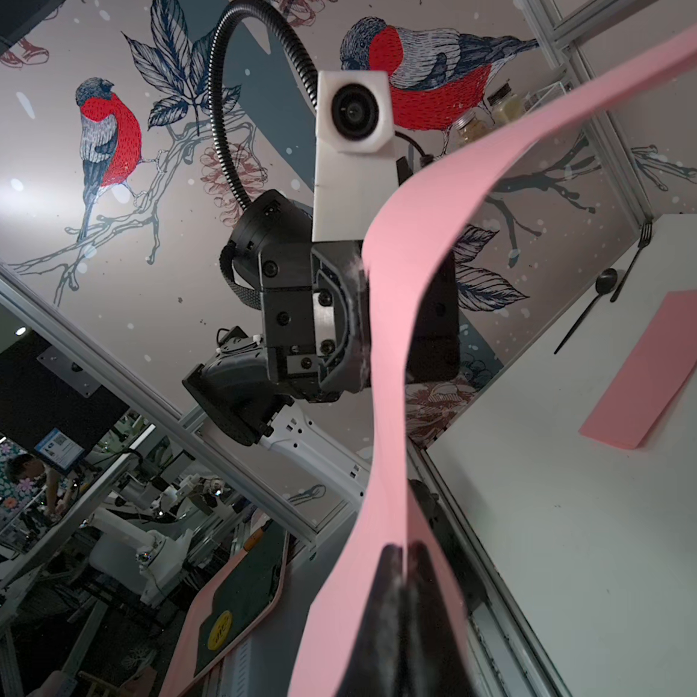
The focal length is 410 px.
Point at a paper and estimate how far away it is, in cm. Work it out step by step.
Pixel: (664, 357)
Edges: (635, 346), (686, 379)
Size in the image = √((686 − 635)² + (379 − 346)²) = 61 px
Real size ≈ 9.3 cm
Depth = focal length × real size ÷ size in the image = 410 × 9.3 ÷ 61 = 62.5 cm
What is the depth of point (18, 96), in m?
0.62
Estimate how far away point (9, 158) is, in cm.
62.9
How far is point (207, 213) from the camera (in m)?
0.73
